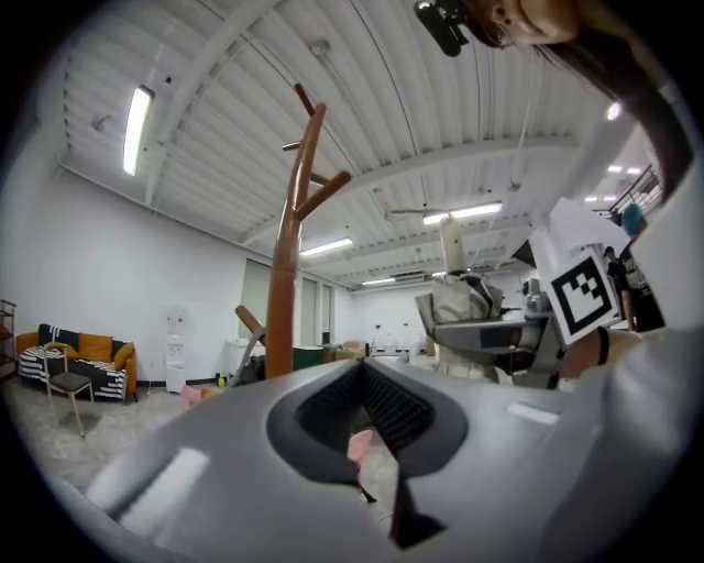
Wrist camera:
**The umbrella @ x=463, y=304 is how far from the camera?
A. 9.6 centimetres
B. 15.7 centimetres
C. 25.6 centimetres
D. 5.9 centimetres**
B

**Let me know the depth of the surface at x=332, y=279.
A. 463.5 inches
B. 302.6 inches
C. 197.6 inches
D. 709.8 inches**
C

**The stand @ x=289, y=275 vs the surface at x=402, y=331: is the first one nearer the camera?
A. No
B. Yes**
B

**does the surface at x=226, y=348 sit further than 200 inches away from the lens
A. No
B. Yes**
A

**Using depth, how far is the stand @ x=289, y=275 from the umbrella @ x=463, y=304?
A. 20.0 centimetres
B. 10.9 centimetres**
A

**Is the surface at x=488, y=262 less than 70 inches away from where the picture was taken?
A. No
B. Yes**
A

